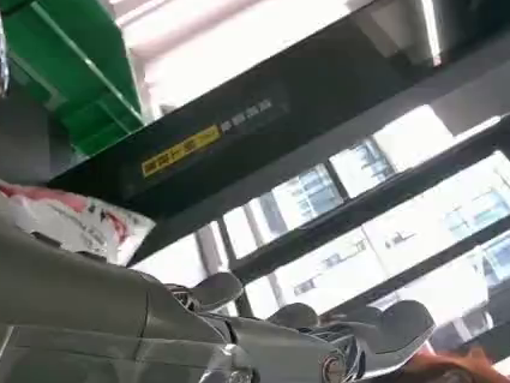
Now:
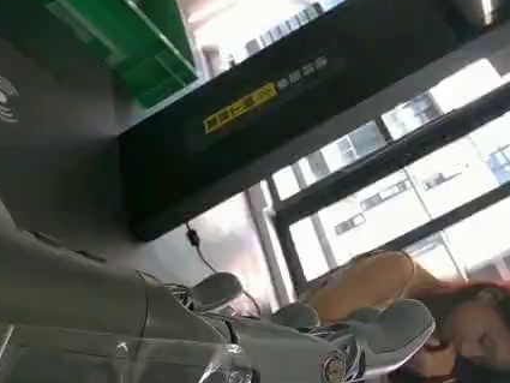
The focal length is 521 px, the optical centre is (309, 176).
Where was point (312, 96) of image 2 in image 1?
[258, 138]
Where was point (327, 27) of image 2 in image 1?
[270, 70]
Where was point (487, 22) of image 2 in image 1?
[436, 63]
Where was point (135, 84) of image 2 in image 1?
[74, 130]
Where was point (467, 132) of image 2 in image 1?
[423, 190]
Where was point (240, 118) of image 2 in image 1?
[181, 160]
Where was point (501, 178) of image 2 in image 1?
[457, 236]
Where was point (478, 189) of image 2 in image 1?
[435, 247]
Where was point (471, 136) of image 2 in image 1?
[427, 194]
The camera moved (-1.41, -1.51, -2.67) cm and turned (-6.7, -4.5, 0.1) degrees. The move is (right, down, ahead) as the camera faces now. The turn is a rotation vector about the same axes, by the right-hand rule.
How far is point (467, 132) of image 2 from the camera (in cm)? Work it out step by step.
In image 1: (423, 190)
Lens distortion: small
Without the rotation = (423, 190) rotated by (6.7, 4.5, -0.1) degrees = (467, 128)
Disparity in y = 128 − 132 = -4 px, too small to triangulate
Depth ≈ 335.9 cm
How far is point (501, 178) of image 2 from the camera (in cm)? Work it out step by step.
In image 1: (457, 236)
Lens distortion: small
Without the rotation = (457, 236) rotated by (6.7, 4.5, -0.1) degrees = (501, 175)
Disparity in y = 175 − 178 = -3 px, too small to triangulate
Depth ≈ 314.6 cm
